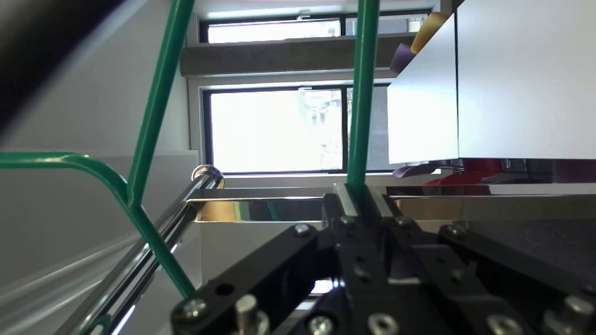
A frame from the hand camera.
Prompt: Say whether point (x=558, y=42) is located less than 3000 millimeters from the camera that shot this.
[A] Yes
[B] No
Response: A

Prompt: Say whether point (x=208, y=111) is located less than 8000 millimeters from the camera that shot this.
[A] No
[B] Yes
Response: B

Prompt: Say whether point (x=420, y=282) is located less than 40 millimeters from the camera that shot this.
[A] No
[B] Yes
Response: A

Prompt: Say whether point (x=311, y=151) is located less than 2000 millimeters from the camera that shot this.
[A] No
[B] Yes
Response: A

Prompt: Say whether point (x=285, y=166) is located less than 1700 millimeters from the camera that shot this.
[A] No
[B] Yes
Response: A

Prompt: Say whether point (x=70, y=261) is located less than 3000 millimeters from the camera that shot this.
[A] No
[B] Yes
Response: B

